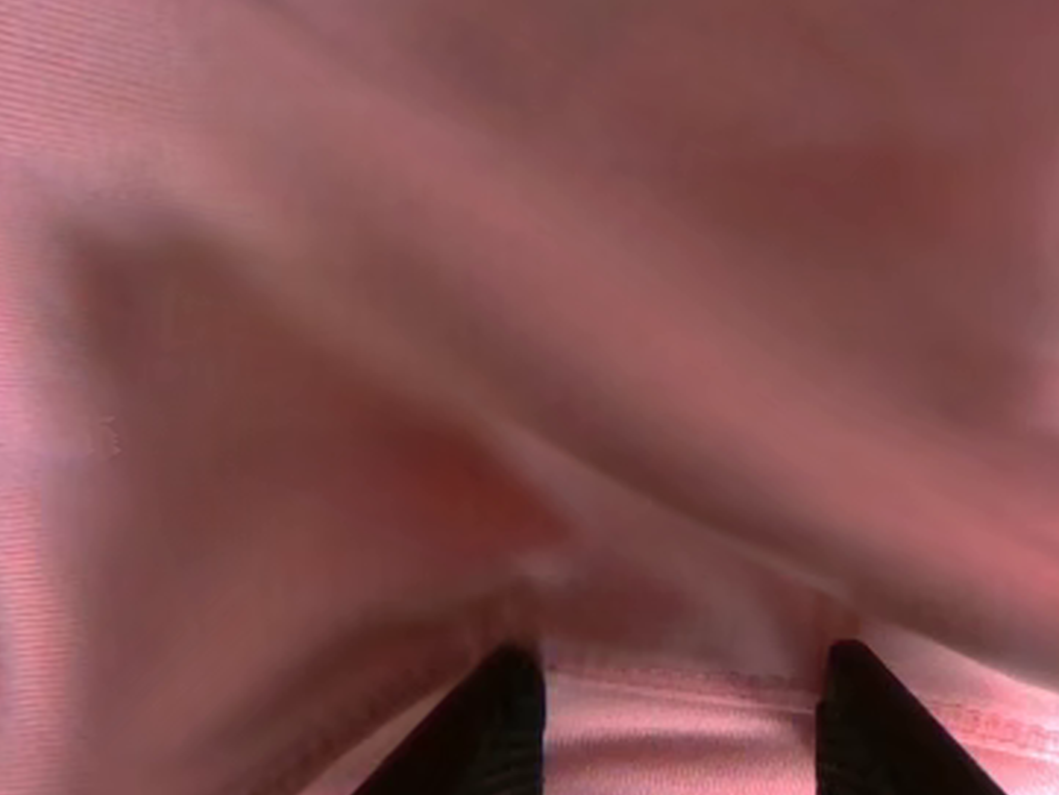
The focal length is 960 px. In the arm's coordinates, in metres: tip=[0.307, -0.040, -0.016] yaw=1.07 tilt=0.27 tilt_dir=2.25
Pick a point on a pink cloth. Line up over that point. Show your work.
Pink cloth: at (673, 247)
Where the gripper would land: (649, 683)
Error right in the picture ≈ 0.002 m
Error up in the picture ≈ 0.044 m
Picture right, in the arm's axes = (cos(yaw), sin(yaw)) = (cos(1.07), sin(1.07)) = (0.480, 0.877)
Picture up, in the arm's axes = (-sin(yaw), cos(yaw)) = (-0.877, 0.480)
Move = error right × picture right + error up × picture up = 0.002 × (0.480, 0.877) + 0.044 × (-0.877, 0.480) = (-0.038, 0.023) m
Target = tip + move = (0.307, -0.040) + (-0.038, 0.023) = (0.269, -0.017) m
Distance to move = √((-0.038)² + 0.023²) = 0.044 m
Lined up before moving (within 0.02 m)? 0.044 ≥ 0.02, so no
